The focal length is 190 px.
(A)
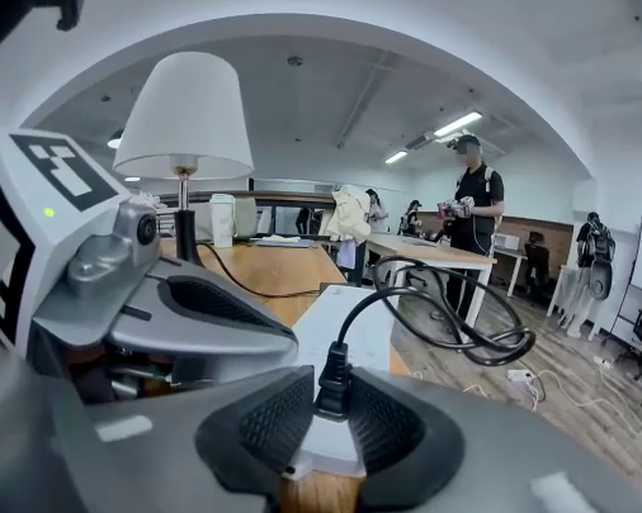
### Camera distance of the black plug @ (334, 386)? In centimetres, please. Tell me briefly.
Looks like 9.3 cm.

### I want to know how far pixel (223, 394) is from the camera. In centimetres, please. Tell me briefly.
6.2 cm from the camera.

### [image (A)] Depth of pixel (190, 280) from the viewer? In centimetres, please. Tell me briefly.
10.3 cm.

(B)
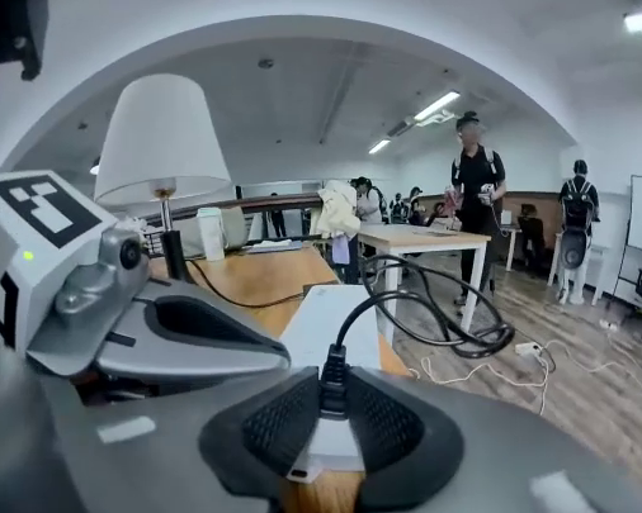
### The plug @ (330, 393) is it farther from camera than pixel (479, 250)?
no

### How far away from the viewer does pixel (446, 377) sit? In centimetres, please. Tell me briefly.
About 83.4 cm.

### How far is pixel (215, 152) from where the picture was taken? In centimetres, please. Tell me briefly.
Estimated at 23.9 cm.

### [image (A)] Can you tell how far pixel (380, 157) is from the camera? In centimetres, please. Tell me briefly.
Close to 522.3 cm.

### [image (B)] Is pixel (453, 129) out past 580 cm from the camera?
no

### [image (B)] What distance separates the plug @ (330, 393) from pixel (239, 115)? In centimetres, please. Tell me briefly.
Approximately 467.0 cm.

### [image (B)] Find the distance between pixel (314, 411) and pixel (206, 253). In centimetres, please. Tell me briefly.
Around 70.2 cm, point to point.

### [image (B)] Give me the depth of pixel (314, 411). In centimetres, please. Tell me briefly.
About 9.2 cm.

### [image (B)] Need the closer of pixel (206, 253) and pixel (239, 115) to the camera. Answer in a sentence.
I'd say pixel (206, 253).

